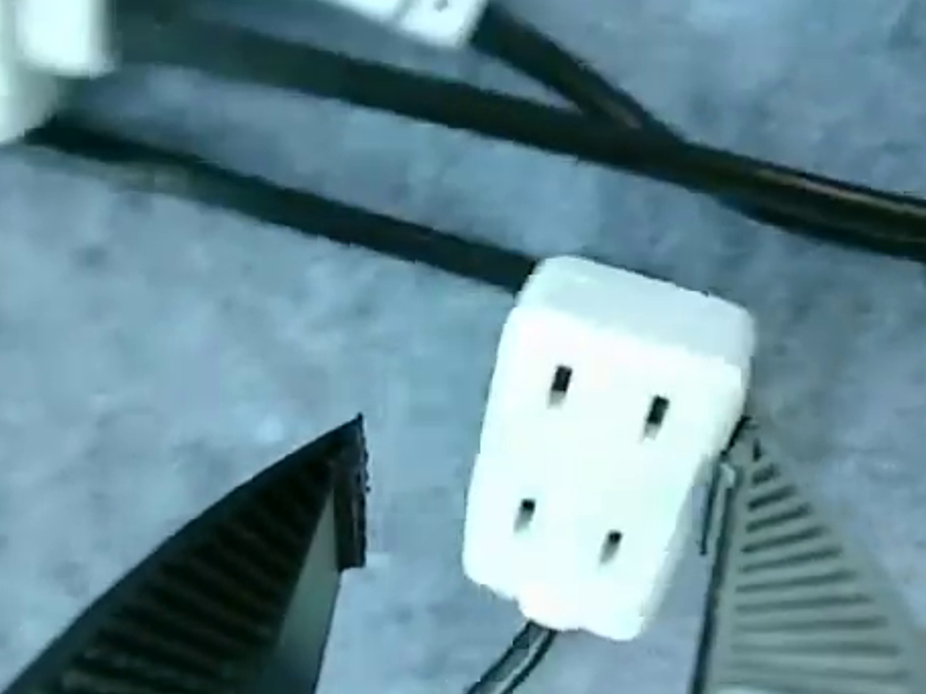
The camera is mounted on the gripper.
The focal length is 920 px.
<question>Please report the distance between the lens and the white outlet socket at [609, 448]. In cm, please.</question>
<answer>It's roughly 11.5 cm from the lens.</answer>
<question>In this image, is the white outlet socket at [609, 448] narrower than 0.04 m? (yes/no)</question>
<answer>yes</answer>
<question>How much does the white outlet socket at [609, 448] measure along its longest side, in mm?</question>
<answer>It measures roughly 52 mm.</answer>
